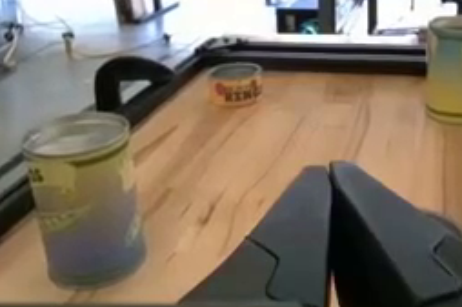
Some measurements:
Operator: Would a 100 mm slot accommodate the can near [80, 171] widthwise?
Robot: yes
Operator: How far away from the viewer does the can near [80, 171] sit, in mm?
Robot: About 360 mm from the camera.
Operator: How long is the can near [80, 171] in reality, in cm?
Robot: I'd guess 11.3 cm.
